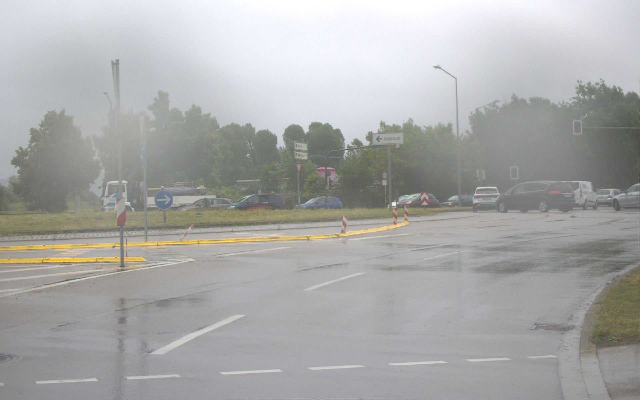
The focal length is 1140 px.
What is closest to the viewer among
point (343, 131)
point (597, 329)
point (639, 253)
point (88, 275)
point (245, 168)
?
point (639, 253)

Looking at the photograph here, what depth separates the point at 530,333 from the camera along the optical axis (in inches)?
467

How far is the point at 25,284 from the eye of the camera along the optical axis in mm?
17091

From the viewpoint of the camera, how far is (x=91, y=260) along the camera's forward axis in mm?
21615

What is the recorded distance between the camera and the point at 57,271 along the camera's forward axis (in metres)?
20.3

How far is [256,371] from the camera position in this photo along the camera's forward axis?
9392 millimetres

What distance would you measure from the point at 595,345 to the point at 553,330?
1.28 metres

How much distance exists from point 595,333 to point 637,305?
6.52 ft

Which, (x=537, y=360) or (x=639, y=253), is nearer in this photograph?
(x=639, y=253)

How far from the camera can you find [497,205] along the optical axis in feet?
227

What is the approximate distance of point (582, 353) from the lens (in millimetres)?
10462

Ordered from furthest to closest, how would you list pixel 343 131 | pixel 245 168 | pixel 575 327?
pixel 343 131 > pixel 245 168 > pixel 575 327

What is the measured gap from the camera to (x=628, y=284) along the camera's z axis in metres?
15.5

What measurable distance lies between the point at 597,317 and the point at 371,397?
483cm

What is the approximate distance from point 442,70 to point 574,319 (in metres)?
32.9

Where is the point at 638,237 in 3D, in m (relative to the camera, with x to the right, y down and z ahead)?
(2.32, 0.30, 8.26)

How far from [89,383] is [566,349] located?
14.8 ft

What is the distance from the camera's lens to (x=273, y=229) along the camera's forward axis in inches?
1314

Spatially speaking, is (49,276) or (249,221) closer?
(49,276)

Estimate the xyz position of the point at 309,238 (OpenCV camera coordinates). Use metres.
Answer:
(-0.22, 1.07, 28.77)

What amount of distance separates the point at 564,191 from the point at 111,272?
41023 millimetres

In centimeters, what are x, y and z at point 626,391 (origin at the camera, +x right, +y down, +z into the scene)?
(231, 145, 853)

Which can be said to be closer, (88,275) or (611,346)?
(611,346)
